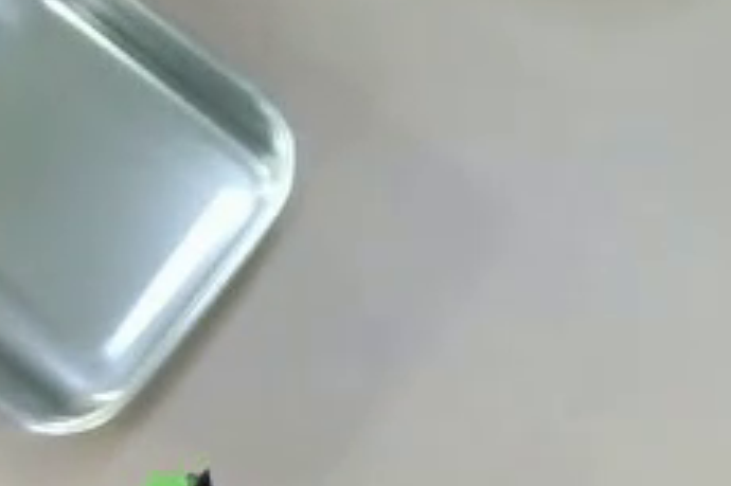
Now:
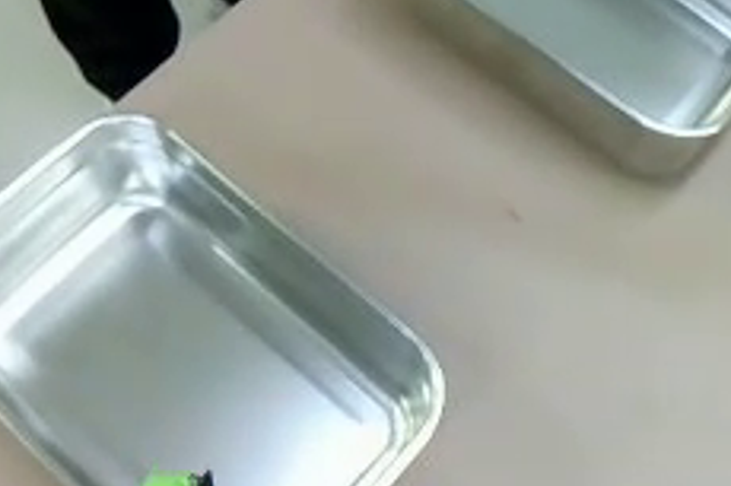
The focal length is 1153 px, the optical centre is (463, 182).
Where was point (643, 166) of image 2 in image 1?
out of view
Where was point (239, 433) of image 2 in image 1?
[97, 210]
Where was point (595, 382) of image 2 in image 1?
[498, 118]
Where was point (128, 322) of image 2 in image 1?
out of view
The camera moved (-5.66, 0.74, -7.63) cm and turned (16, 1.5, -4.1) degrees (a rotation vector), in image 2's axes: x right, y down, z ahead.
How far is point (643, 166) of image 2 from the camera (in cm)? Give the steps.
In image 1: out of view, so can't triangulate
Estimated depth ≈ 51.7 cm
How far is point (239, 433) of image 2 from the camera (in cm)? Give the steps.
In image 1: (97, 210)
Lens distortion: too large to triangulate
Estimated depth ≈ 45.3 cm
